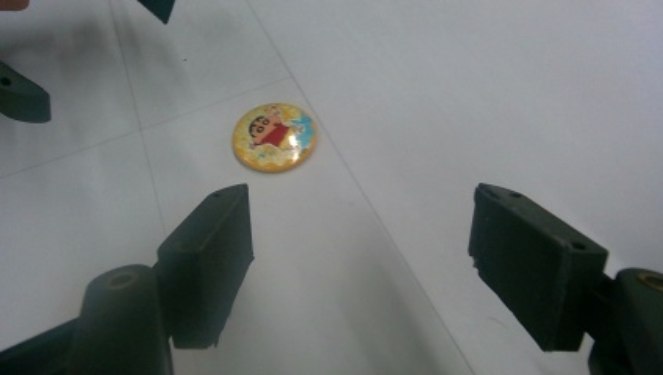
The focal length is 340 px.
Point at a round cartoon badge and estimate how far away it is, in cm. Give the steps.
Pixel: (274, 135)
Opposite edges: (233, 137), (315, 137)
Size in the image = 315 − 233 = 82 px
True size ≈ 4.3 cm
Depth = focal length × true size ÷ size in the image = 340 × 4.3 ÷ 82 = 17.8 cm
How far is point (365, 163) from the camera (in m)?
0.173
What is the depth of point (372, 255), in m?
0.149
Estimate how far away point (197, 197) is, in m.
0.167
